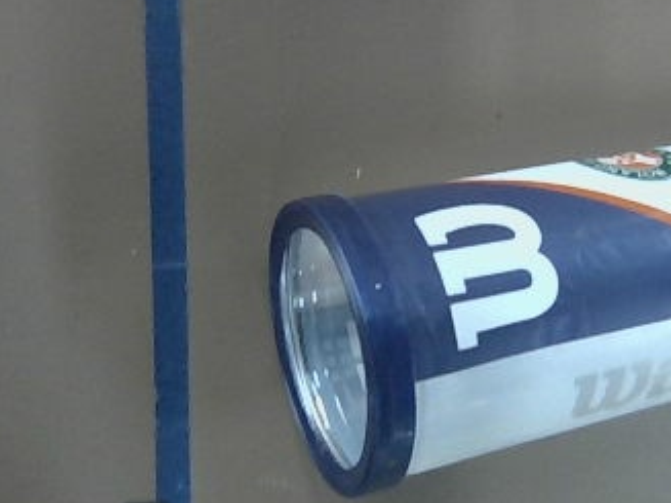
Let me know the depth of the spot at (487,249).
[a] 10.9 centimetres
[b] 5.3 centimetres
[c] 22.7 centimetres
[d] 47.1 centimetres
c
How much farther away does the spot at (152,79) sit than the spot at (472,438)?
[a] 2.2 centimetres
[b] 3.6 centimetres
b
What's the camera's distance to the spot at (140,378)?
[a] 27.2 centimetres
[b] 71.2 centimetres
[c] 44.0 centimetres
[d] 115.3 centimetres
a
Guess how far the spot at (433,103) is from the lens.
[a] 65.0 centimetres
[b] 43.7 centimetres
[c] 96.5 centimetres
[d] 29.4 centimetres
d
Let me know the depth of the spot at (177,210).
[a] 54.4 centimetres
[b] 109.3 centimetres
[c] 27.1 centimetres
c
